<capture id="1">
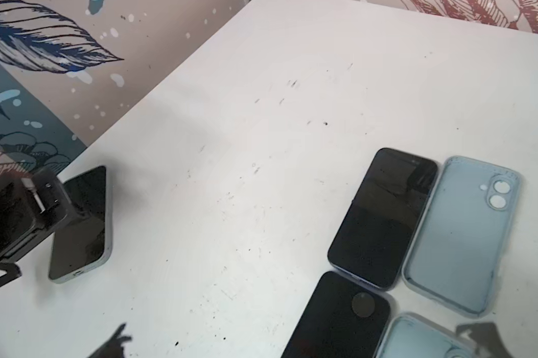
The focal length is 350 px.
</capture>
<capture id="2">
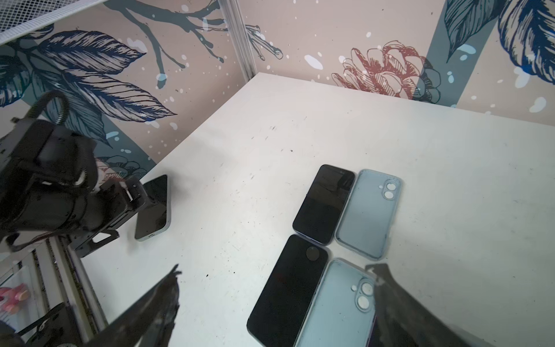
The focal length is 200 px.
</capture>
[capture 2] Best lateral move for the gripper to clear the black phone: right.
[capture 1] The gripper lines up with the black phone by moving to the left.
